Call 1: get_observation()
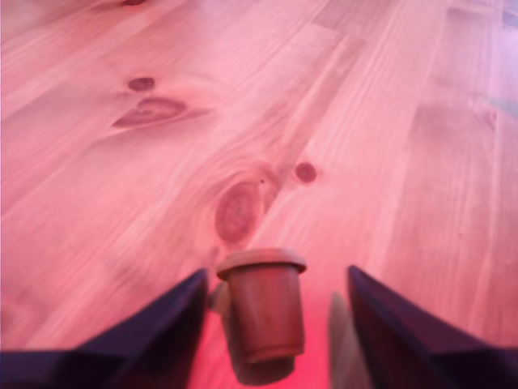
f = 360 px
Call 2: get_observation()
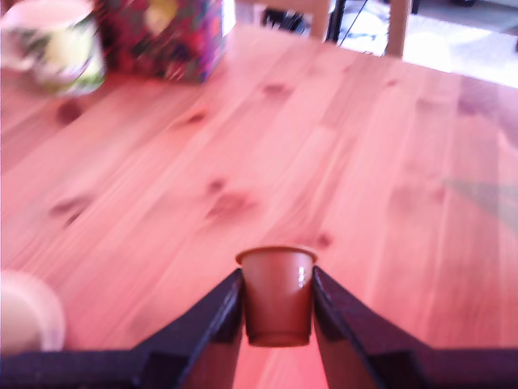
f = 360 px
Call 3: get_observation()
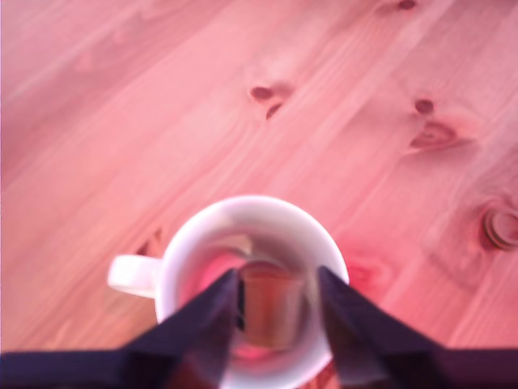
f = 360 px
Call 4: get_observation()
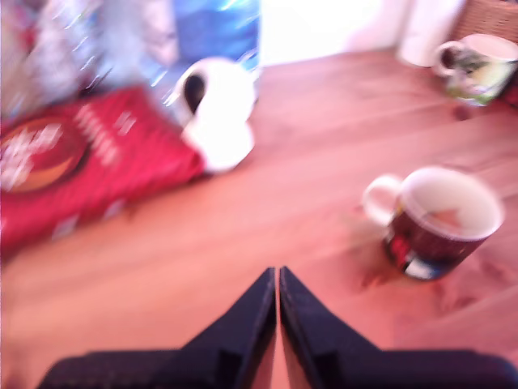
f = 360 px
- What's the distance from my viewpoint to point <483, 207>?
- 31.8 cm
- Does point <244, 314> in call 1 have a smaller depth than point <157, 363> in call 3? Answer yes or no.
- no
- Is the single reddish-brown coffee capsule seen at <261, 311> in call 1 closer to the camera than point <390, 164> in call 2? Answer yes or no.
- yes
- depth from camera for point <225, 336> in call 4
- 8.2 cm
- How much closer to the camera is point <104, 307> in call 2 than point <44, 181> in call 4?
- 10.7 cm
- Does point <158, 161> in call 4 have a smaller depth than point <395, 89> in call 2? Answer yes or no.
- yes
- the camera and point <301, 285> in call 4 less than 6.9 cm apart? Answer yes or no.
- no
